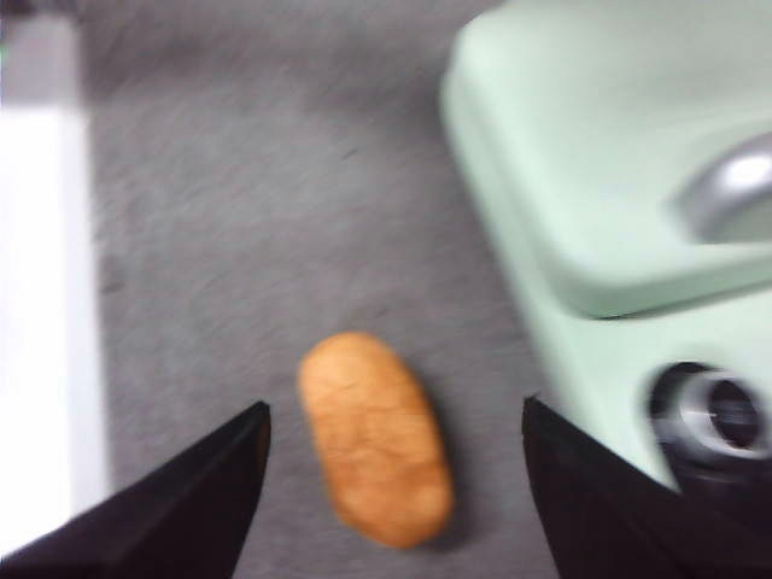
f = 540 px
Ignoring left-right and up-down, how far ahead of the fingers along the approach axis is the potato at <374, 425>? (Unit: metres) 0.083m ahead.
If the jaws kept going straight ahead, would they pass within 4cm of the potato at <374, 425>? no
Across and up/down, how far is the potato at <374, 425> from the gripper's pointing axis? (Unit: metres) It's 0.009m left and 0.061m down.
